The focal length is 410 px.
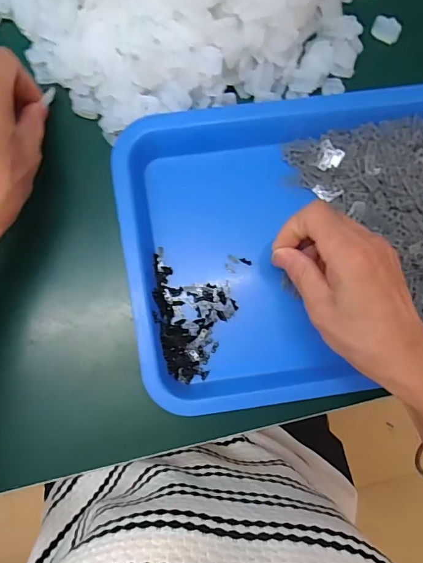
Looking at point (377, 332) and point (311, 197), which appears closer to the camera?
point (377, 332)

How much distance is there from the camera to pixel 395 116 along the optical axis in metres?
0.35

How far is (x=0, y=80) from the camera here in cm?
27.2

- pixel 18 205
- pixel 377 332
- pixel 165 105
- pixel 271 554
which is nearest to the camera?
pixel 271 554

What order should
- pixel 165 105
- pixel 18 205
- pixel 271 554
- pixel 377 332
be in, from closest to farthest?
pixel 271 554
pixel 377 332
pixel 18 205
pixel 165 105

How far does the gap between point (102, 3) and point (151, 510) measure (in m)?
0.34

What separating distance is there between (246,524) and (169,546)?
5.3 centimetres

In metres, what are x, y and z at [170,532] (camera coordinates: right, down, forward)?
(-0.024, 0.149, 0.223)

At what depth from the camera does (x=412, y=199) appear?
33.2cm

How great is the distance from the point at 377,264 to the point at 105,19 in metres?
0.25

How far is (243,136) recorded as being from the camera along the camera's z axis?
0.35m

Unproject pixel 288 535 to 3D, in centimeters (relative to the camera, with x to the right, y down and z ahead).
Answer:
(4.8, 15.7, 23.1)

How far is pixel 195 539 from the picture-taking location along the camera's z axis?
22.2 cm

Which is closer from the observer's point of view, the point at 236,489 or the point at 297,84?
the point at 236,489

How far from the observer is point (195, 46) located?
1.057ft

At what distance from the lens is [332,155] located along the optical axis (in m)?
0.35

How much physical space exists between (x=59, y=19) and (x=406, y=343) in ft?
1.09

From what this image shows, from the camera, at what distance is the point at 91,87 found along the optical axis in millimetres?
343

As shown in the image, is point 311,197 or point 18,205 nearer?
point 18,205

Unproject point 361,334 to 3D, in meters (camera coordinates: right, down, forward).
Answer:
(0.094, 0.035, 0.254)

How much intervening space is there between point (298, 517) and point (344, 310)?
0.454 feet

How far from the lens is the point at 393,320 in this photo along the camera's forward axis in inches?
9.94

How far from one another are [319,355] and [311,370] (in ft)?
0.04
